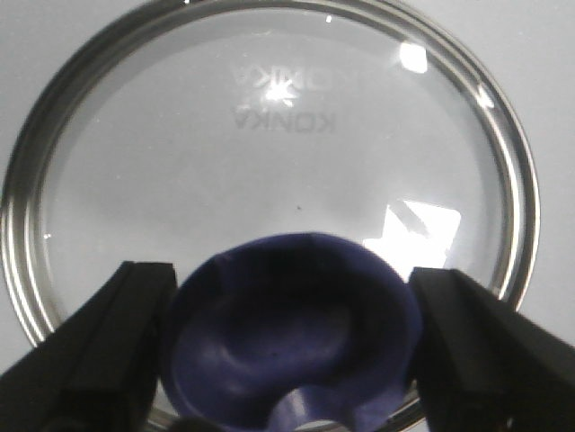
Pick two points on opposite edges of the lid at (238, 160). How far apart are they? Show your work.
Physical size: about 16.4 cm
Endpoints: (7, 178), (524, 138)
Apparent size = sqrt((524 - 7)^2 + (178 - 138)^2) = 519 px
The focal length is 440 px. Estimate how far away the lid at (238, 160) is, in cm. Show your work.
Depth = focal length * physical size / apparent size = 440 * 16.4 / 519 = 13.9 cm
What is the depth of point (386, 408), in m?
0.10
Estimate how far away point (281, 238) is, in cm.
9.8
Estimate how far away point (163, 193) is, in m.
0.15
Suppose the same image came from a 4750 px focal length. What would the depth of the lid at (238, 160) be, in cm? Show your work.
Depth = focal length * physical size / apparent size = 4750 * 16.4 / 519 = 150.1 cm
